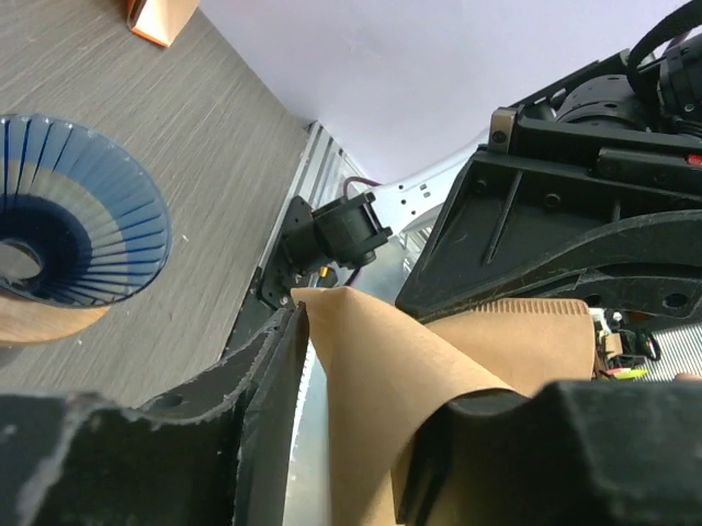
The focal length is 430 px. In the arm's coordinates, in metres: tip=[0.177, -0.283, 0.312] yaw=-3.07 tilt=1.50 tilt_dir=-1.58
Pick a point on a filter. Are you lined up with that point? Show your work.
Filter: at (83, 213)
Spot straight below the gripper: (28, 439)
Gap right in the image ≈ -0.057 m, after correcting for the viewing angle (in raw pixels, the point is right of the landing spot)
Gap up in the image ≈ 0.088 m
Image right, in the arm's axes = (cos(yaw), sin(yaw)) = (cos(-3.07), sin(-3.07)) = (-0.997, -0.072)
Image up, in the arm's axes = (-sin(yaw), cos(yaw)) = (0.072, -0.997)
Move = gap right × image right + gap up × image up = -0.057 × (-0.997, -0.072) + 0.088 × (0.072, -0.997) = (0.063, -0.084) m
New position = tip + move = (0.177, -0.283) + (0.063, -0.084) = (0.240, -0.367) m
Length of the move = √(0.063² + (-0.084)²) = 0.105 m
Lined up (within 0.02 m)? 0.105 ≥ 0.02, so no
